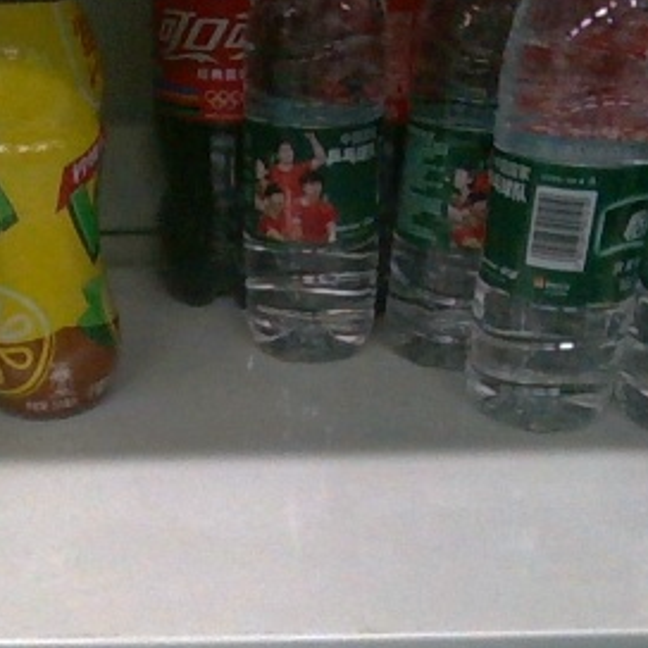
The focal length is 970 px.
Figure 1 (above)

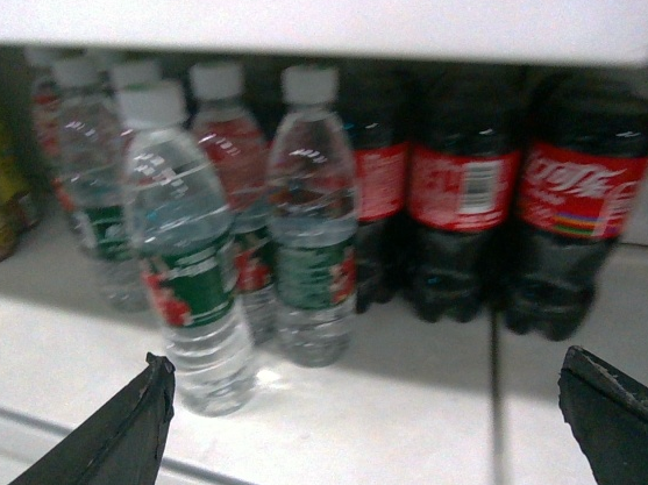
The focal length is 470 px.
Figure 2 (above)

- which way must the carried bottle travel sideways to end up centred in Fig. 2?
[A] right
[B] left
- A
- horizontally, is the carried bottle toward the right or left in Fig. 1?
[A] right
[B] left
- A
